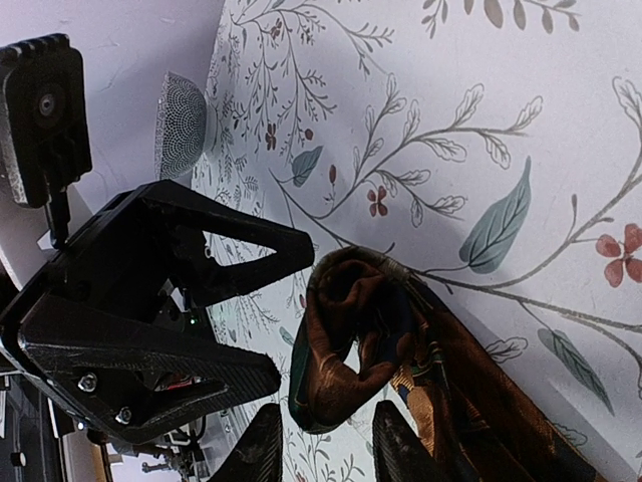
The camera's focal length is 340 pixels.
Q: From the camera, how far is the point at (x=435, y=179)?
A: 10.3 cm
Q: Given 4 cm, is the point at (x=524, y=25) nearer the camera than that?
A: no
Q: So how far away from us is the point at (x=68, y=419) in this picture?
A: 65.2 cm
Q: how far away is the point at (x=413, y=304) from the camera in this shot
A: 10.7 cm
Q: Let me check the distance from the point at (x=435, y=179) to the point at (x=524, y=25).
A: 5.5 cm
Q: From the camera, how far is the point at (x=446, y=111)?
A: 9.6 cm
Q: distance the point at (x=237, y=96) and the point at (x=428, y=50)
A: 20.9 cm
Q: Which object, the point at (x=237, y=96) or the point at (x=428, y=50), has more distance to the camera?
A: the point at (x=237, y=96)
